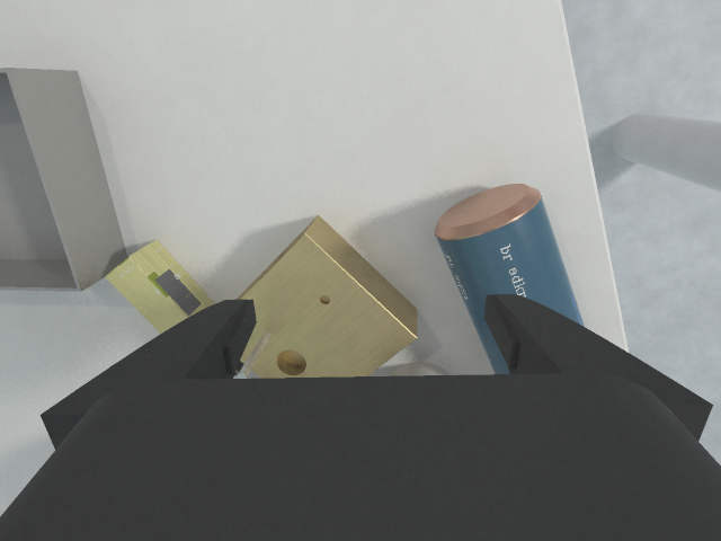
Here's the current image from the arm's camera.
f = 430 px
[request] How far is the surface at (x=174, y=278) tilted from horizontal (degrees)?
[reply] Around 90°
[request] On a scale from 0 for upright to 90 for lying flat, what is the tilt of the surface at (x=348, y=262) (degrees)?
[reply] Around 0°
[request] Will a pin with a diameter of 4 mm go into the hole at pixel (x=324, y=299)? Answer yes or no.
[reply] Yes
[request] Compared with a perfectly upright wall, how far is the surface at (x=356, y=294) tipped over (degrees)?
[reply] Around 90°
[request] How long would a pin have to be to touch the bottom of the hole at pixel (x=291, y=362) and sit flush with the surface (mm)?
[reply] Around 10 mm
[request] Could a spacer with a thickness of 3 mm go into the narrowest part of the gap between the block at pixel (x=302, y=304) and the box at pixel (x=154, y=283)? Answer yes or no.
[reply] Yes
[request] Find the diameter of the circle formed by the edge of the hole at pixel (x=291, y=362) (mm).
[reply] Around 18 mm
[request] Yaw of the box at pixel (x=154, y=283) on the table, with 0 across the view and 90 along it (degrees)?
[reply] Around 53°
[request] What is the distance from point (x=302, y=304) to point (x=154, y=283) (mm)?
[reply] Around 89 mm
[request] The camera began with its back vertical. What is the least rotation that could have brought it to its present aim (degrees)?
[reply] Around 66°
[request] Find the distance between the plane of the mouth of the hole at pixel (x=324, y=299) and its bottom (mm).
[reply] Around 3 mm
